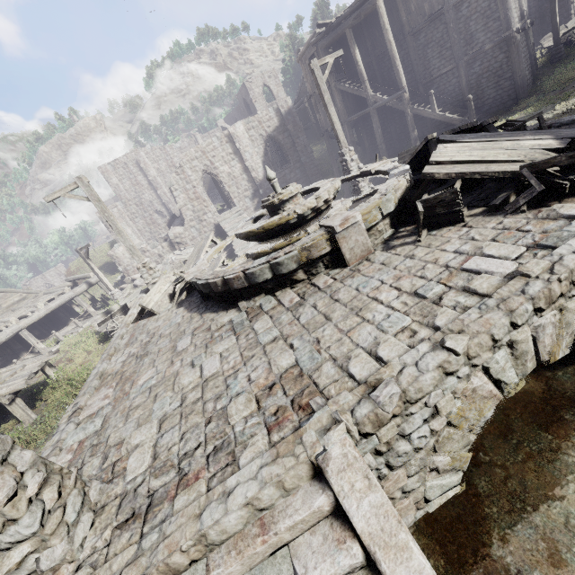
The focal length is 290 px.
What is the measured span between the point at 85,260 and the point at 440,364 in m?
23.2

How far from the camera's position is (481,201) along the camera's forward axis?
16.5 feet

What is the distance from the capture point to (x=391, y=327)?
3.29 m

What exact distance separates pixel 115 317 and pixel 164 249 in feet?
43.8

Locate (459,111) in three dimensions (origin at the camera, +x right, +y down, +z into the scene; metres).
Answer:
(11.07, -11.30, 18.50)

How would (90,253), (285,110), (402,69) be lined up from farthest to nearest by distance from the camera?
(90,253), (285,110), (402,69)

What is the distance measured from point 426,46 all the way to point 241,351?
75.6ft

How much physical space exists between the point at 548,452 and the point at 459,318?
172 cm

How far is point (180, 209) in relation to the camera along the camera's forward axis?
84.2 ft

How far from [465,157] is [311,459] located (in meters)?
5.34

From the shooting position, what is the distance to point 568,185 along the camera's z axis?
12.3 ft

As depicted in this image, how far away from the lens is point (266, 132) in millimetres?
26000

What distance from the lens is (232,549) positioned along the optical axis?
2199mm

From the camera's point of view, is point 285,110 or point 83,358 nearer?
point 83,358

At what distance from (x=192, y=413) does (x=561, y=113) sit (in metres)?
17.8

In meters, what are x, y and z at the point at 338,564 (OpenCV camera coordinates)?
(0.36, 1.95, 2.02)

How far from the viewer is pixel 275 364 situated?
3.66 m

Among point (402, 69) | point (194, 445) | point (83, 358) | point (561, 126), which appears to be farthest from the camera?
point (402, 69)

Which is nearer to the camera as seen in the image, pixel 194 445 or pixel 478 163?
pixel 194 445

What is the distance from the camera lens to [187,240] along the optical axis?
26.0 m

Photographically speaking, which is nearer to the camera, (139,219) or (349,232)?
(349,232)

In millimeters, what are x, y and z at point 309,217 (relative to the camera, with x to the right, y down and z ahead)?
(506, -1602, 6613)

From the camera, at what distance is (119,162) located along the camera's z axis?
39.9 m
